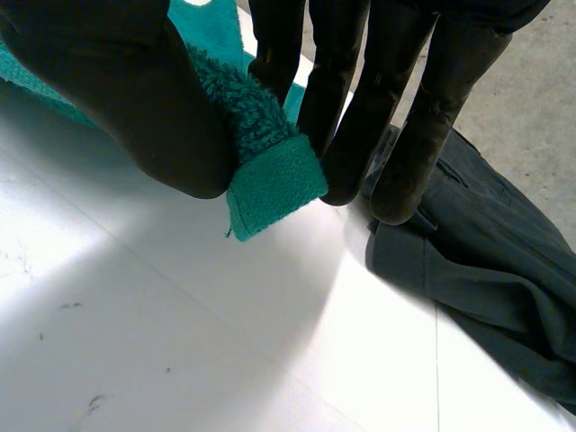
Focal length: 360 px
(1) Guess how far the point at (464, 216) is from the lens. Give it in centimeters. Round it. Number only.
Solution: 22
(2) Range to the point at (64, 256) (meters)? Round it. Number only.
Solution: 0.13
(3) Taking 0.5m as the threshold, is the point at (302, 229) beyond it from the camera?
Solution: No.
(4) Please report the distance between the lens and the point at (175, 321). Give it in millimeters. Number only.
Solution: 139
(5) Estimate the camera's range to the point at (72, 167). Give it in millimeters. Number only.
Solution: 165
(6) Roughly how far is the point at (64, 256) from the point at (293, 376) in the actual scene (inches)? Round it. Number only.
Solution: 4
